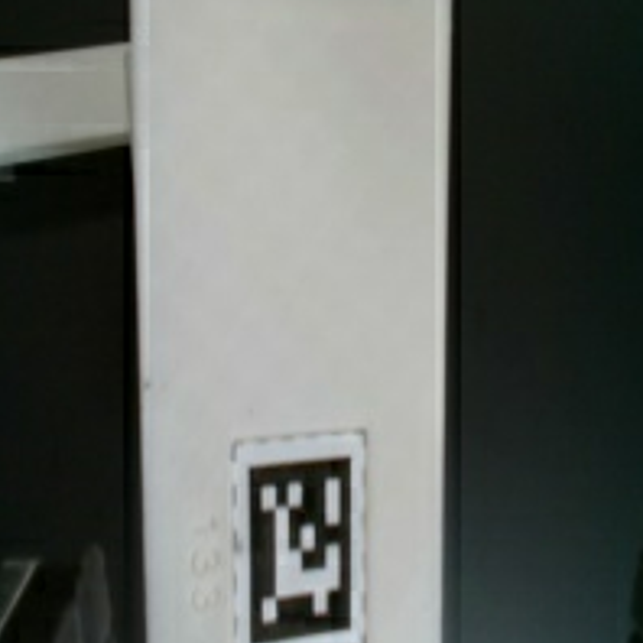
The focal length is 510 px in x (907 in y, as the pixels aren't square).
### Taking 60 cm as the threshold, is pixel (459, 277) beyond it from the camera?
no

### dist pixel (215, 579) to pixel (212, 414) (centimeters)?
~1.7 cm

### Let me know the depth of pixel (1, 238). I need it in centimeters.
~23.8 cm

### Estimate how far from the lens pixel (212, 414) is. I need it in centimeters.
~9.4 cm

